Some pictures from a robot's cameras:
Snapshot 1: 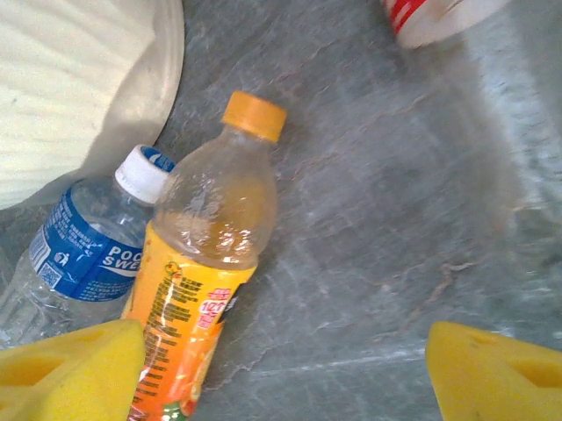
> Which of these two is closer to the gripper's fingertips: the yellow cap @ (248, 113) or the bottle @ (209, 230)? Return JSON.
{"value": "bottle"}
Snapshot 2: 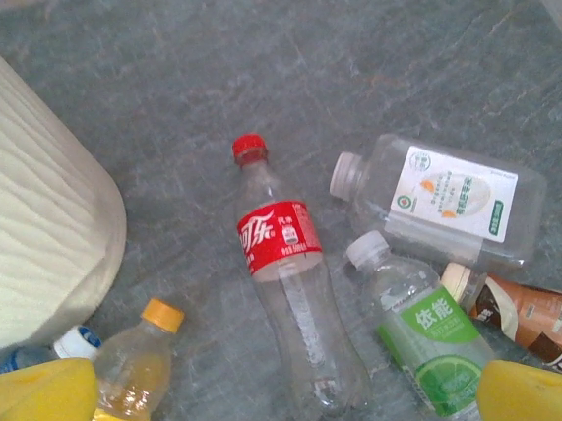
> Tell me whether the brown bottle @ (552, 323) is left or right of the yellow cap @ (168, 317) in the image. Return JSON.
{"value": "right"}
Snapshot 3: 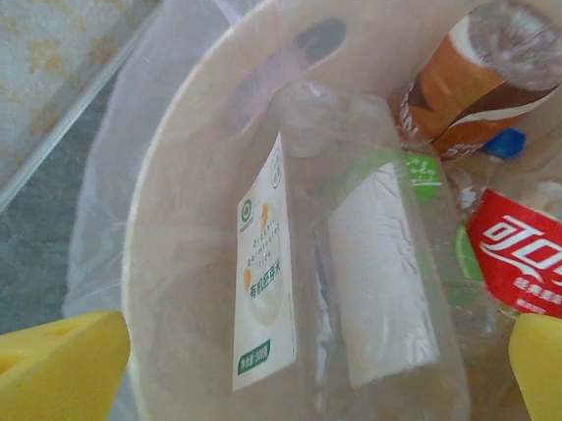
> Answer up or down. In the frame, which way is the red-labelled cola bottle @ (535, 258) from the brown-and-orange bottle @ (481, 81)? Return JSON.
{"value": "down"}
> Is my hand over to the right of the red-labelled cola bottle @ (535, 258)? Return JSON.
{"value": false}
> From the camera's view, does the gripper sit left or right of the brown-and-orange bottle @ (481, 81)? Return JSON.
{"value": "left"}
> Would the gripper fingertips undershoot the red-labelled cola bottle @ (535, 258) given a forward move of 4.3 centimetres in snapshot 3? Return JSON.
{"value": true}
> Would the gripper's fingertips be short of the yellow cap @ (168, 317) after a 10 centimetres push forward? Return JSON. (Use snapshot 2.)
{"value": true}
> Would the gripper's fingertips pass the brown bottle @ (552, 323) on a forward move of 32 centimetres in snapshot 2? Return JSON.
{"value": true}
